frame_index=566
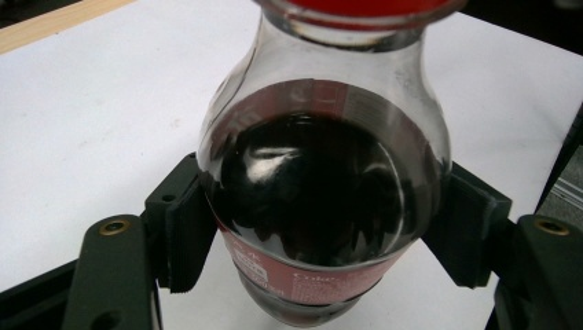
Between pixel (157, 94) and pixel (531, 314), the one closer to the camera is pixel (531, 314).
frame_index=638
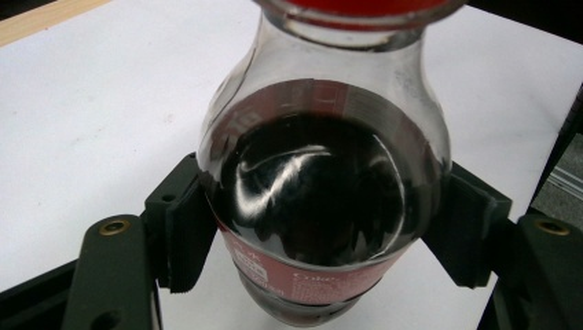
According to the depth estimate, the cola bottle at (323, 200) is 67mm from the camera.
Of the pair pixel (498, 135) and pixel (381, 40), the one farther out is pixel (498, 135).
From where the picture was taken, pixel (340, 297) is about 88mm away.
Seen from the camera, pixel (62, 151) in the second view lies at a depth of 243mm.
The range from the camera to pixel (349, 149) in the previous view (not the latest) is 67mm.
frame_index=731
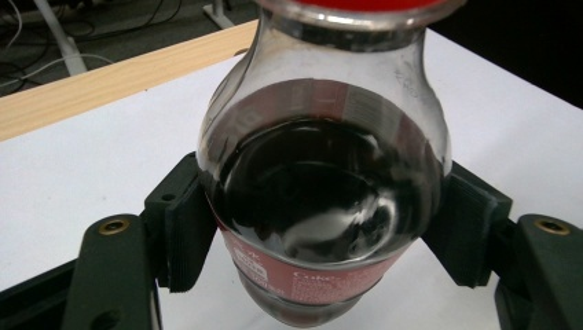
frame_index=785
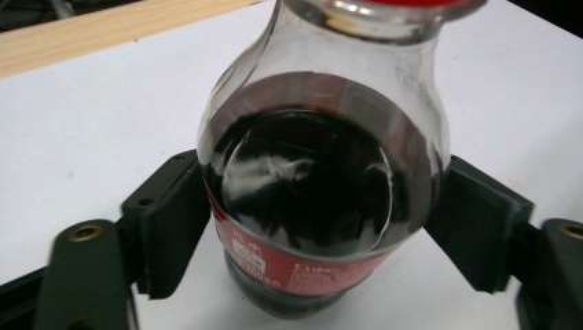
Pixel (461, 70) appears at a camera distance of 264mm.
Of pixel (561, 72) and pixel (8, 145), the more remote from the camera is pixel (561, 72).
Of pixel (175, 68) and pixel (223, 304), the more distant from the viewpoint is pixel (175, 68).
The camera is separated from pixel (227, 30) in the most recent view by 264mm.
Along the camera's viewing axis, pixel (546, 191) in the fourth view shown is 197mm out.
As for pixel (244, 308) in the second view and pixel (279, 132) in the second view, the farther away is pixel (244, 308) in the second view.
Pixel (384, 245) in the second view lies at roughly 71mm from the camera.
